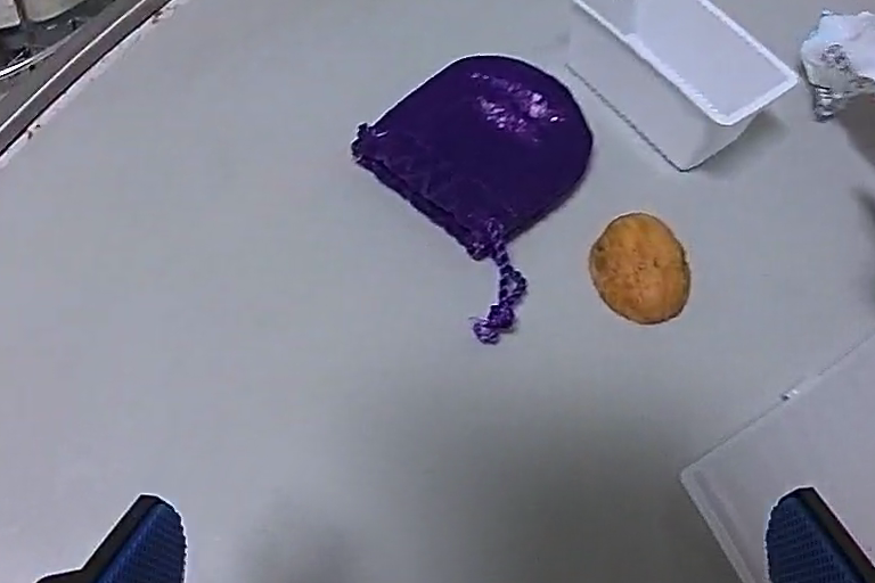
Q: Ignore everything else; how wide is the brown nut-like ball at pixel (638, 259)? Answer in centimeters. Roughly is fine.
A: ~3cm
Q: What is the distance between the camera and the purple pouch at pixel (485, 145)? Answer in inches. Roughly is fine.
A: ~9in
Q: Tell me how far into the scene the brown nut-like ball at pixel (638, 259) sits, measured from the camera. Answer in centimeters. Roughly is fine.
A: ~21cm
